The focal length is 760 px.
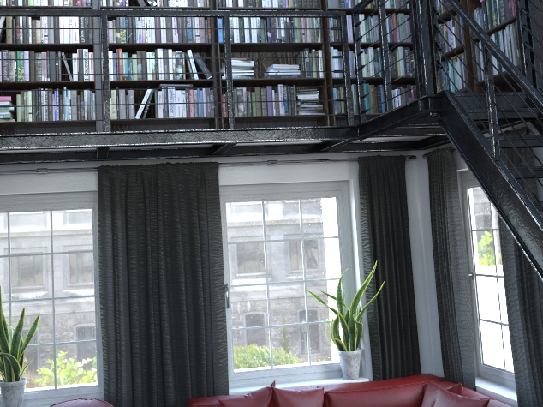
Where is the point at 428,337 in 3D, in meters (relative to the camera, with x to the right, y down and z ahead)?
(1.29, 1.09, 6.39)

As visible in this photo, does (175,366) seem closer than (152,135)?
No

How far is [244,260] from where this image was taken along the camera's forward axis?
6209 millimetres

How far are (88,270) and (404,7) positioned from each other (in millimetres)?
3318

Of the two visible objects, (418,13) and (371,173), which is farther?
(371,173)

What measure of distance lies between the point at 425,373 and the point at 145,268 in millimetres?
2450

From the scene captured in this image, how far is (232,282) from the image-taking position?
20.3 ft

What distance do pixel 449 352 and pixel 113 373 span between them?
256 cm

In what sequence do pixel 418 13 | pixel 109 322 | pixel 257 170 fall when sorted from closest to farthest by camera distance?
pixel 418 13
pixel 109 322
pixel 257 170

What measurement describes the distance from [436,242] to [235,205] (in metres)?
1.62

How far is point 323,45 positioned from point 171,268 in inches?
83.4

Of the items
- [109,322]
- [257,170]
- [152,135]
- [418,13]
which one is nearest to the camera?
[418,13]

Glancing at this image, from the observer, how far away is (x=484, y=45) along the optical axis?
147 inches

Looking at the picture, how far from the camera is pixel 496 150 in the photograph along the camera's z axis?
373 centimetres

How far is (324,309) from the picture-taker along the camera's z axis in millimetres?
6344

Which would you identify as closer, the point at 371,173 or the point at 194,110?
the point at 194,110

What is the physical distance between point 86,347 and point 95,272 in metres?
0.57

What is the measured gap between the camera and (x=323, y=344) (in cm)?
633

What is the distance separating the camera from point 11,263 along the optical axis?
19.0ft

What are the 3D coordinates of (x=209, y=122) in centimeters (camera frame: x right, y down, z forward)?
(-49, -64, 600)

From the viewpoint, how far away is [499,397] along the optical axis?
17.9 feet

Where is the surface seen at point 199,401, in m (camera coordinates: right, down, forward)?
(-0.52, 1.43, 5.62)

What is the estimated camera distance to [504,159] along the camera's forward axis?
5054 millimetres
